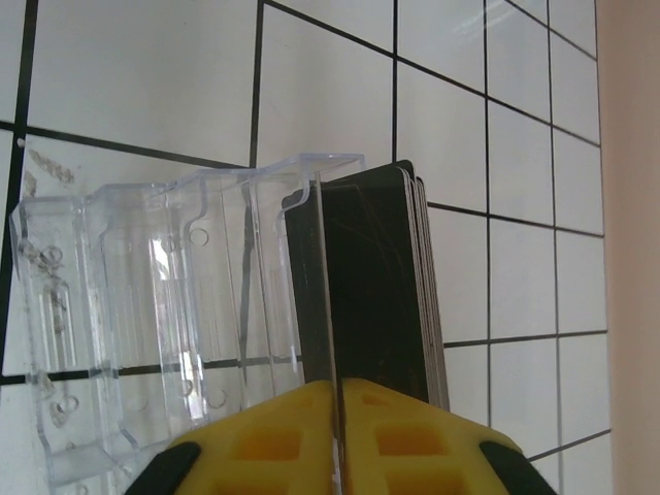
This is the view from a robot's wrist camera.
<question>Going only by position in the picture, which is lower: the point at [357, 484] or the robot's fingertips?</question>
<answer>The point at [357, 484].</answer>
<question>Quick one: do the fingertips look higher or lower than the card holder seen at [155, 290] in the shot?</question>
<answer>Lower.</answer>
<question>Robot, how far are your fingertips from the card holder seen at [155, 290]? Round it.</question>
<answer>About 12 cm.</answer>
